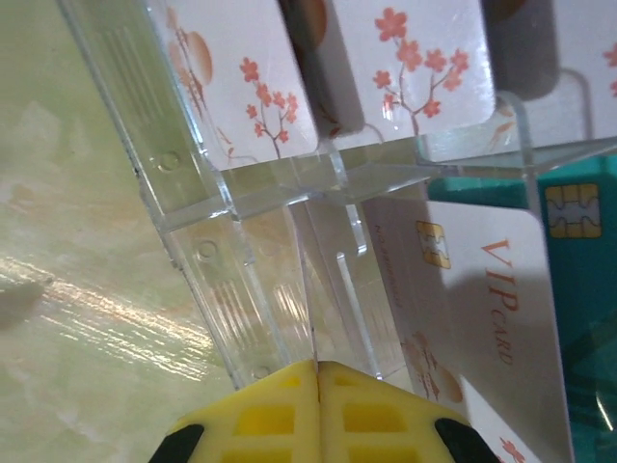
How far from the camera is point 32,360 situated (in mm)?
148

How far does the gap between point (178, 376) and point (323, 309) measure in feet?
0.227

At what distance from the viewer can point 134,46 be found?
0.128 meters

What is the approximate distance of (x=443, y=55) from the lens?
0.203 feet

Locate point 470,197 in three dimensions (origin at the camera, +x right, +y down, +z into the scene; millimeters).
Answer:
(32, -7, 75)

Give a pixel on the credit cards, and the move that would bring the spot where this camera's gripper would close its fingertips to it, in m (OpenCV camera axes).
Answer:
(415, 58), offset (0.017, -0.067, -0.027)

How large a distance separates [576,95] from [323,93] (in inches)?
1.90

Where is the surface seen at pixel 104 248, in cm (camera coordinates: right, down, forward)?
(-7.9, 0.6, 14.3)

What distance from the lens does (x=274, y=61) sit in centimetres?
7.7

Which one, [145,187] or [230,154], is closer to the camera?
[230,154]

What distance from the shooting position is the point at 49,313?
145 mm

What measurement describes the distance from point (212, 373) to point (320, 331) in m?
0.051

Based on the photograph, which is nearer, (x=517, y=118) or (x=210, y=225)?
(x=517, y=118)

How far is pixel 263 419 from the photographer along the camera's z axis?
72 millimetres

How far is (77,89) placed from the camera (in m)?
0.128

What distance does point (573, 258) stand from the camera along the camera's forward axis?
7.6 centimetres

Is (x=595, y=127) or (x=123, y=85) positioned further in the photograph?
(x=123, y=85)

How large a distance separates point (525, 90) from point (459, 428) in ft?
0.194

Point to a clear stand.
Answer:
(193, 183)
